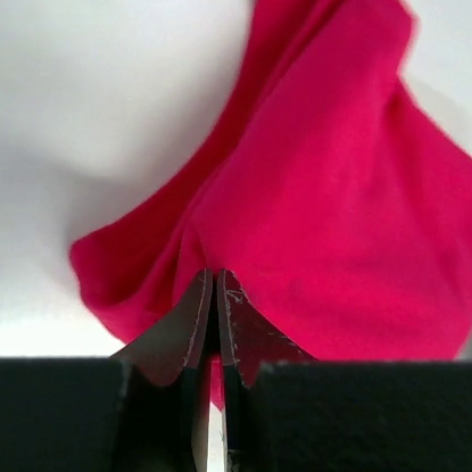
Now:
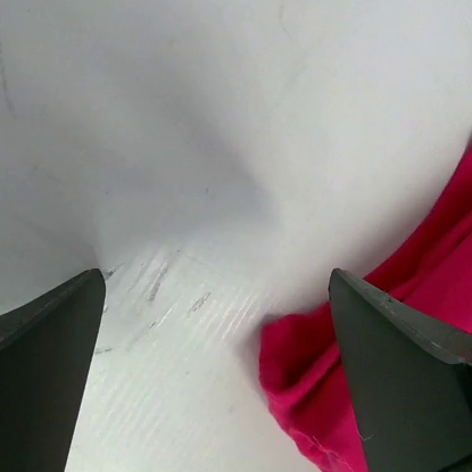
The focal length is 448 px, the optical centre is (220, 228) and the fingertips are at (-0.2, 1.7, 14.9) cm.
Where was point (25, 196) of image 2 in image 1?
out of view
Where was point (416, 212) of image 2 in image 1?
[219, 83]
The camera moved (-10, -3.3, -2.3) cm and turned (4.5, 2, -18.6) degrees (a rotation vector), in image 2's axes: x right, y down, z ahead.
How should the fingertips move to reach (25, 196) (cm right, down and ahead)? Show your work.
In image 1: out of view, so can't triangulate
Depth by eye: about 13.6 cm
Right of the camera = (x - centre x) * depth / focal length = (25 - 220) * 13.6 / 448 = -5.9 cm
Down from the camera = (y - centre y) * depth / focal length = (196 - 228) * 13.6 / 448 = -1.0 cm
From the fingertips = (right, down, depth) - fingertips = (-5.9, -1.0, 13.6) - (-0.2, 1.7, 14.9) = (-5.7, -2.7, -1.3) cm
Between the fingers? no
